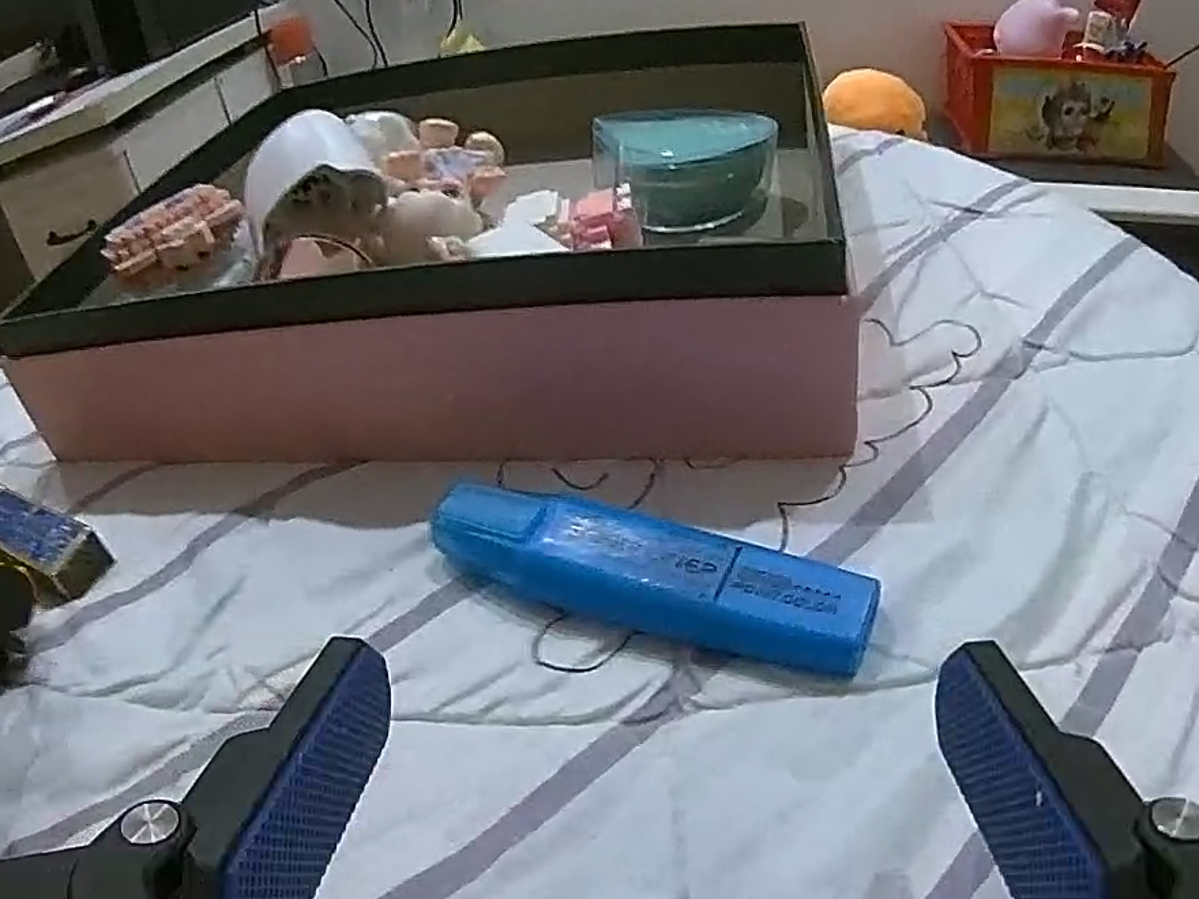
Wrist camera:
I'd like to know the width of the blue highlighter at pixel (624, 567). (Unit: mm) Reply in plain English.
The blue highlighter at pixel (624, 567) is approximately 24 mm in width.

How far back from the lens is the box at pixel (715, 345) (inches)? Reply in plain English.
The camera sees the box at pixel (715, 345) at a depth of 7.6 in.

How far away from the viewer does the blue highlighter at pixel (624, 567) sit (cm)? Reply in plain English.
Relative to the camera, the blue highlighter at pixel (624, 567) sits at a depth of 17.1 cm.

